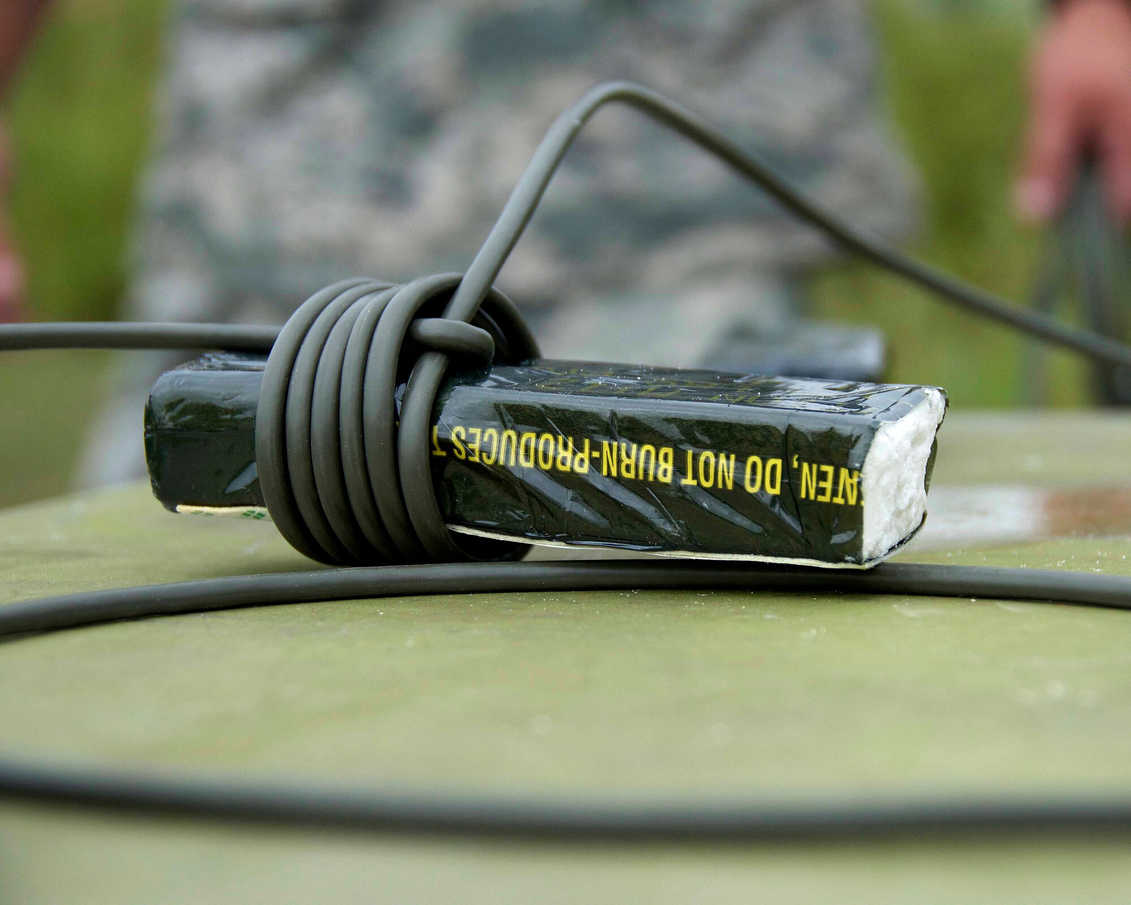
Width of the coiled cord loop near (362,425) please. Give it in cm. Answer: The coiled cord loop near (362,425): about 6.6 centimetres.
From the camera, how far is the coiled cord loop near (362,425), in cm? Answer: I'd say 35.4 centimetres.
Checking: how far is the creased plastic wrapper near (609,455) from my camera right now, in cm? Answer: 35.2 centimetres from the camera.
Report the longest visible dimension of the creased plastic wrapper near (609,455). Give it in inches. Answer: Around 6.8 inches long.
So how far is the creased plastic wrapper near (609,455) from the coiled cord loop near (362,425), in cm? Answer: That's roughly 5.5 centimetres.
